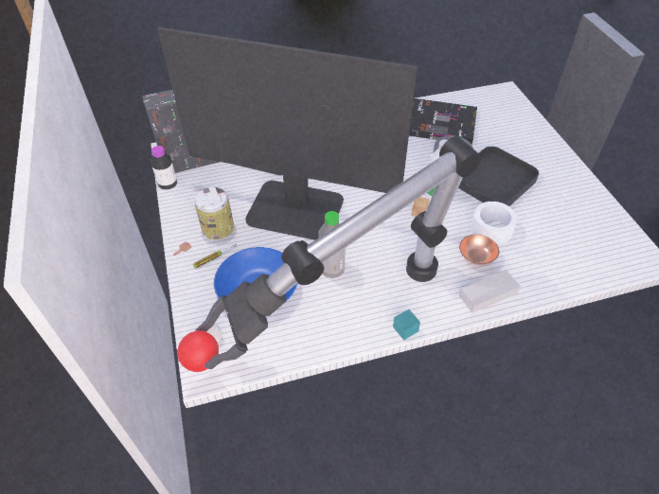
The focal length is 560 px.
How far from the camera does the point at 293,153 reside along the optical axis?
4.223 ft

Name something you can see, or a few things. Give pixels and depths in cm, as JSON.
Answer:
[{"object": "book", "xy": [442, 119], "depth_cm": 164.4}, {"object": "jar", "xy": [214, 213], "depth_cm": 130.1}, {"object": "cube", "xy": [406, 324], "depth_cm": 115.7}]

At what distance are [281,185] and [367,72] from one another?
1.574ft

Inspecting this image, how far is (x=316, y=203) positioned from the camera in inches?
56.49

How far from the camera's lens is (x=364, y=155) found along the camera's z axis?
123.3cm

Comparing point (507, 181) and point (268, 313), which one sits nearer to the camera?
point (268, 313)

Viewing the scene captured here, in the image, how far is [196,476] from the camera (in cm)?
172.4

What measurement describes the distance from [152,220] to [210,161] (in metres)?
1.012

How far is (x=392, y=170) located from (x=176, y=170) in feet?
2.042

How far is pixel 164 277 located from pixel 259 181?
0.921 meters

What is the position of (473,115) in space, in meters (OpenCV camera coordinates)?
(0.426, -0.387, 1.655)

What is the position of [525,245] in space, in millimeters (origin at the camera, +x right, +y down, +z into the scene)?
(476, -4, 1349)

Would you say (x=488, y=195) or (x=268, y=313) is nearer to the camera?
(x=268, y=313)

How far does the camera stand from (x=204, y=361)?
1.020m

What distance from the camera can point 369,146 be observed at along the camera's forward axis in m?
1.209

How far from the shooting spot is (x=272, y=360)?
114.9cm

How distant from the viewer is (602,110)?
7.816ft

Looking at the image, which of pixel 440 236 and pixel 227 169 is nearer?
pixel 440 236
